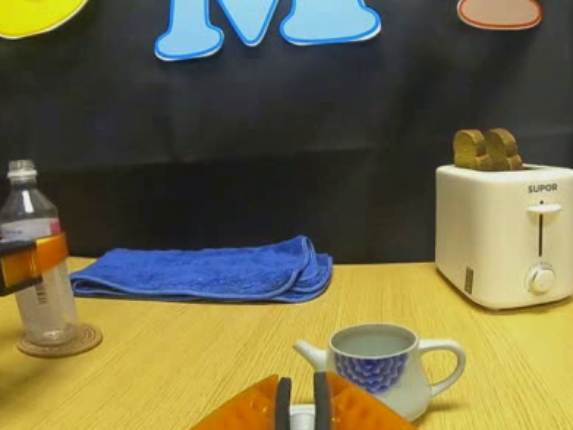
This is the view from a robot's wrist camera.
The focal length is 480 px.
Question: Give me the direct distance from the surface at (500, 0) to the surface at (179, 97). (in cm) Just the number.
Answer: 53.7

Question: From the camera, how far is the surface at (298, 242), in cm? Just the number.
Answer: 67.4

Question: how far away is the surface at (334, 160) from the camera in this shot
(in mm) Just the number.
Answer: 675

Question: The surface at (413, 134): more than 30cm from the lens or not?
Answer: Yes.

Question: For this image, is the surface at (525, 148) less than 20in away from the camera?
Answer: No.

